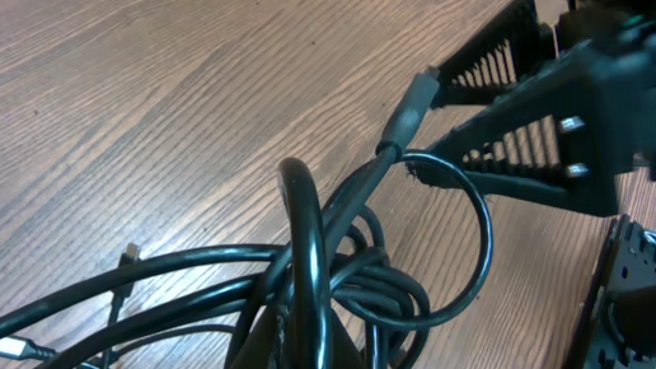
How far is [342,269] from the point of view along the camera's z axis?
0.122 meters

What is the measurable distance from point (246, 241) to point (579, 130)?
276 mm

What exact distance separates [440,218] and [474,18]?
36.8 cm

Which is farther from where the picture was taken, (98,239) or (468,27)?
(468,27)

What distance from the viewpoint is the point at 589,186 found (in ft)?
0.550

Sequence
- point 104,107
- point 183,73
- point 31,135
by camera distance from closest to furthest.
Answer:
1. point 31,135
2. point 104,107
3. point 183,73

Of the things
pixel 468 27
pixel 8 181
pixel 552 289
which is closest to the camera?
pixel 8 181

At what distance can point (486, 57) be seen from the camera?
25.7 centimetres

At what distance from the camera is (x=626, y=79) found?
0.491 ft

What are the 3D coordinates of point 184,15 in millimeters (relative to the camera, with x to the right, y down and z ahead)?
(-163, -192, 458)

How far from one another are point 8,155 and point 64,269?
0.367 feet

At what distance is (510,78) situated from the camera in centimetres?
25.6

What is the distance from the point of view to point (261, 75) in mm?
456

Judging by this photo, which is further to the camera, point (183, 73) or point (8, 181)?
point (183, 73)

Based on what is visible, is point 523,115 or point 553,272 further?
point 553,272

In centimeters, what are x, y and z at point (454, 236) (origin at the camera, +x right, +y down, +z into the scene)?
(13.3, 5.4, 44.6)

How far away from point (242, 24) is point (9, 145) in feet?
0.894

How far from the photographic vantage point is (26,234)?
1.013ft

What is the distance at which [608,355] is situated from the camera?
40.6 cm

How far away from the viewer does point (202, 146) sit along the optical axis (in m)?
0.393

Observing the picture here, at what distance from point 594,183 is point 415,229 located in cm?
27.1

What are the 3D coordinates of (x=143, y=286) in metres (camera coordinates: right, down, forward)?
(-0.147, 0.081, 0.321)

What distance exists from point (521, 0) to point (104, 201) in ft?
1.104
